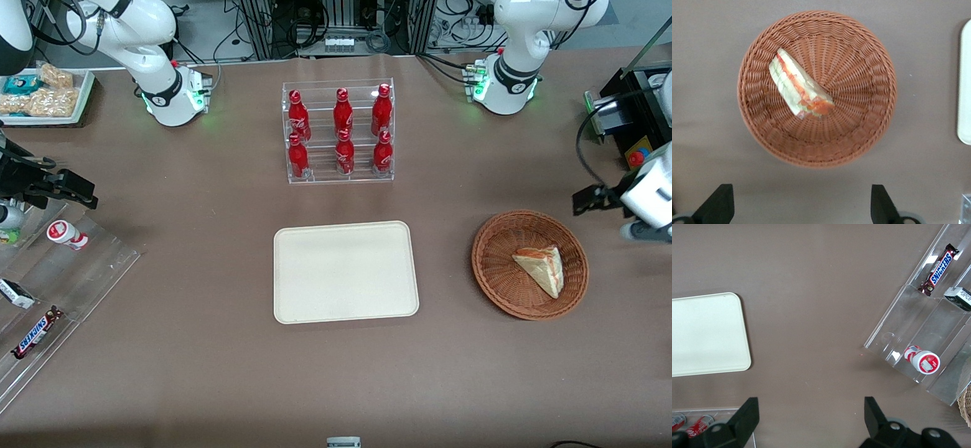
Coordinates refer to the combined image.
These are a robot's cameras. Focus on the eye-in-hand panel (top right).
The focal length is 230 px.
Any idea how far the sandwich @ (799, 84) is from point (831, 80)?
(a) 0.7 inches (b) 1.2 inches (c) 3.9 inches (d) 2.2 inches
c

Any idea how far the round reddish-brown wicker basket @ (869, 115) is from the bare brown tabletop @ (802, 206)?
(a) 51.9 inches (b) 18.3 inches (c) 10.8 inches (d) 30.8 inches
c

Any idea how far point (914, 43) is from point (751, 38)?
(a) 12.6 inches (b) 23.5 inches (c) 81.5 inches (d) 43.8 inches
a

